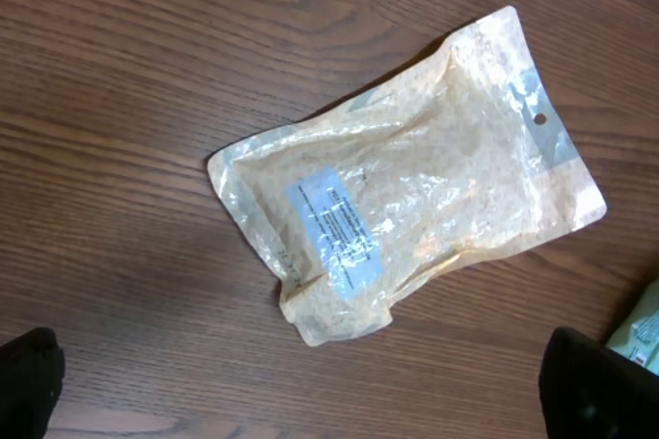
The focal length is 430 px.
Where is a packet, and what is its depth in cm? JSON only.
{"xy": [397, 189], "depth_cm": 26.2}
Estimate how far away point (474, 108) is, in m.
0.281
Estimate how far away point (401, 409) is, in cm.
30.5
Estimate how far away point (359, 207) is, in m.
0.258
